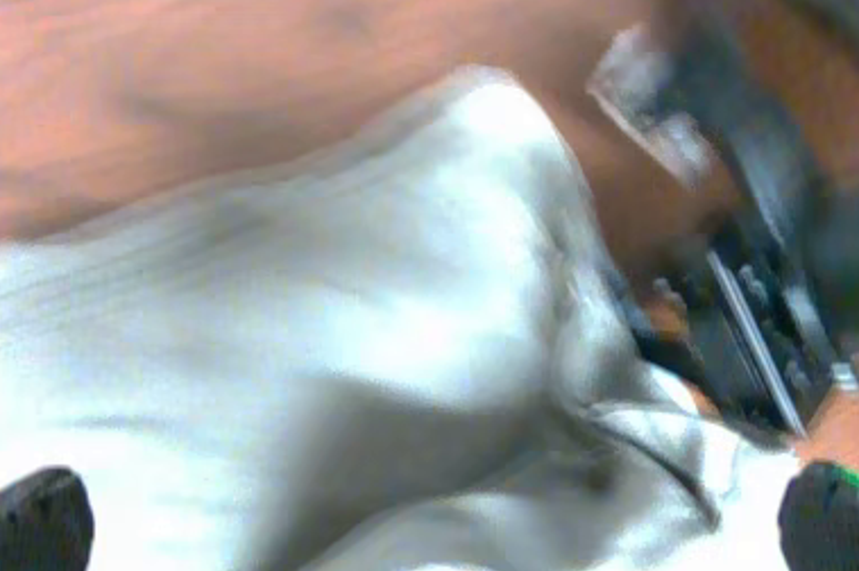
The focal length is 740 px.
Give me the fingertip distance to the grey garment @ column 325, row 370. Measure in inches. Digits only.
8.1
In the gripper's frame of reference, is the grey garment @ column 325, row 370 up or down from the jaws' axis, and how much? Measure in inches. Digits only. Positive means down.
4.1
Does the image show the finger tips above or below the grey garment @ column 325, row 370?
below
